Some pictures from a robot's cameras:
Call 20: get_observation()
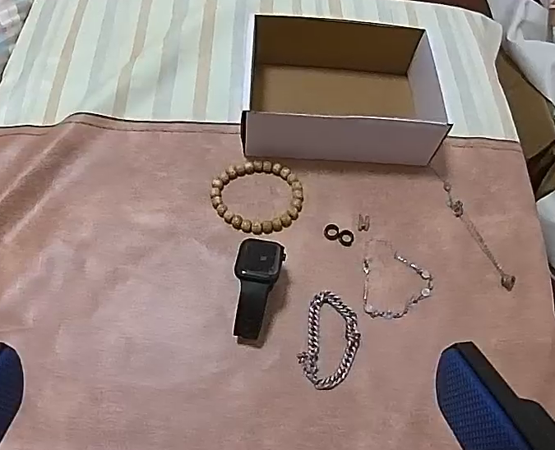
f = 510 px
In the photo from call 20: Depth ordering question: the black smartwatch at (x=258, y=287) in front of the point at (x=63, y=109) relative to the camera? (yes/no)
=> Yes.
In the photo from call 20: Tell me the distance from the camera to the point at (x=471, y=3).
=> 1.25 metres.
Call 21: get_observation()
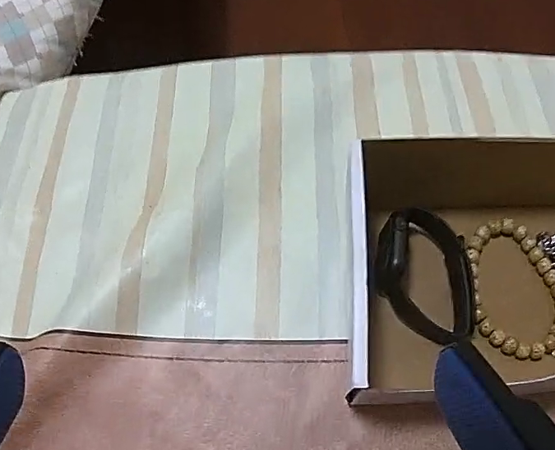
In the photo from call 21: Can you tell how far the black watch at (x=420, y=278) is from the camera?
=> 0.28 metres.
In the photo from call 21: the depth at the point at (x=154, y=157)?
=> 0.33 metres.
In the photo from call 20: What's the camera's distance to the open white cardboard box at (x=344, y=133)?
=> 0.43 metres.
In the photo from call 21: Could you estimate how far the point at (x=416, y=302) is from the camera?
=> 0.27 metres.
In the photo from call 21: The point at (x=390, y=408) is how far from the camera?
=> 0.25 metres.
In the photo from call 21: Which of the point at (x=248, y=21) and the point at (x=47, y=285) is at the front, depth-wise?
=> The point at (x=47, y=285).
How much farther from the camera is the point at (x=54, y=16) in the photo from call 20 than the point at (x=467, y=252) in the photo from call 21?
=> 0.25 metres.
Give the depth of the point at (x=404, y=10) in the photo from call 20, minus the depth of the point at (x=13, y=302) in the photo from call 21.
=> 0.28 metres.
